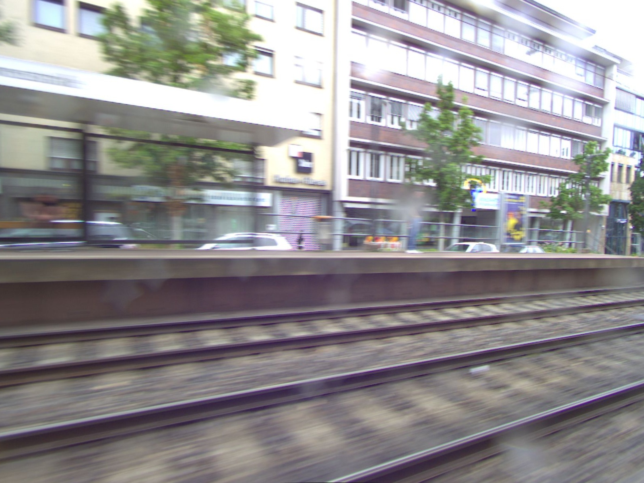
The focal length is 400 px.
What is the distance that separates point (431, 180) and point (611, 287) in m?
14.6

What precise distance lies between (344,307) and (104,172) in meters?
14.3

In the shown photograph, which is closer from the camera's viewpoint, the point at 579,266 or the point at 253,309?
the point at 253,309

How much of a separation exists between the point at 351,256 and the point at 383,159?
16.6 m

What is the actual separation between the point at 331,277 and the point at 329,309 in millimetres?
1626

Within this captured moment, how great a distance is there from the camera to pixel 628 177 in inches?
1348

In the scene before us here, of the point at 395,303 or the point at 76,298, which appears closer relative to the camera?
the point at 76,298

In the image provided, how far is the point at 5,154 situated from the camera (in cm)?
1567

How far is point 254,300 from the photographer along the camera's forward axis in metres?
8.24

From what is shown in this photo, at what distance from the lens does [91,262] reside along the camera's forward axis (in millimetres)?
6219

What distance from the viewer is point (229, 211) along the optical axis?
20395 millimetres

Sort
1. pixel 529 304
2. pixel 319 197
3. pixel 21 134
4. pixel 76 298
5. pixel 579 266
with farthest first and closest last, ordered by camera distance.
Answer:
pixel 319 197 > pixel 21 134 > pixel 579 266 > pixel 529 304 > pixel 76 298

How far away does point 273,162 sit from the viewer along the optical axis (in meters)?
20.9

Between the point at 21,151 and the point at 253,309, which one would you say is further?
the point at 21,151

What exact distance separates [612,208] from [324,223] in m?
39.7

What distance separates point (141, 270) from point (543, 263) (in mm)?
11125

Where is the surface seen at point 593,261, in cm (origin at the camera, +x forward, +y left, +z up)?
(1333, -933, -64)

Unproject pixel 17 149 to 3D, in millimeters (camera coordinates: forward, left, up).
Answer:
(15821, 11878, 3440)

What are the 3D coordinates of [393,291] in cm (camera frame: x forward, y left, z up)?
(1005, -184, -122)

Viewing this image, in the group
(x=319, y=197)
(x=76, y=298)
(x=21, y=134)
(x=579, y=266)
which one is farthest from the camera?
(x=319, y=197)

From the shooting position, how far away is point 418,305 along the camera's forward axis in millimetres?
8504

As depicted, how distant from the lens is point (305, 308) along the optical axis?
738 cm

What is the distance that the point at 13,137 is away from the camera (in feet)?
51.8
